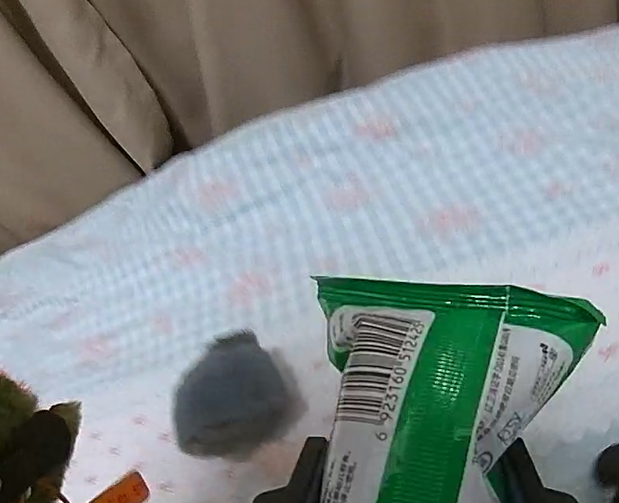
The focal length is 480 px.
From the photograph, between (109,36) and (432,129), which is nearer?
(432,129)

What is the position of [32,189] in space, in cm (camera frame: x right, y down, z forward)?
(-47.2, -12.1, 71.3)

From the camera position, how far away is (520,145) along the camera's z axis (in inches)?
18.32

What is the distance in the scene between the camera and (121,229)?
65.1cm

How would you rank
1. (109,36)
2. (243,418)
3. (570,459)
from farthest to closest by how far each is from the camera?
(109,36), (243,418), (570,459)

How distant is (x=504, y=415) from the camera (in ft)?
0.28

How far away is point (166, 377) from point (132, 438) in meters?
0.07

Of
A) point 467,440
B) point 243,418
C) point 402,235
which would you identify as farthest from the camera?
point 402,235

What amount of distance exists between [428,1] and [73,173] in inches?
24.03

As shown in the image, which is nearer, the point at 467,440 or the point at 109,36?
the point at 467,440

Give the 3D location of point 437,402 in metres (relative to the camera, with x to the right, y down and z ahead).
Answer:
(0.025, 0.030, 0.089)

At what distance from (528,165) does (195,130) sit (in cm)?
52.9

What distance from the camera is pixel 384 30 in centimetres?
67.3

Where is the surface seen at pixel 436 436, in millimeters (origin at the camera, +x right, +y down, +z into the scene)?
(24, 36, 85)

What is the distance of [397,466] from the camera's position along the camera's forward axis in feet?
0.28

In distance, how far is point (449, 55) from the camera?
0.72 meters

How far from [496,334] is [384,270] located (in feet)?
1.08

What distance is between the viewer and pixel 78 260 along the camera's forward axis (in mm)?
652

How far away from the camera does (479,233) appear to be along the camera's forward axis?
1.349ft

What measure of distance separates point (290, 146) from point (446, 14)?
340 millimetres

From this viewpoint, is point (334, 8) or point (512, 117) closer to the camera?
point (512, 117)

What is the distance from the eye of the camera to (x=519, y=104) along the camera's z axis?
19.80 inches

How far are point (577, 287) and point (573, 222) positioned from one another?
75 millimetres
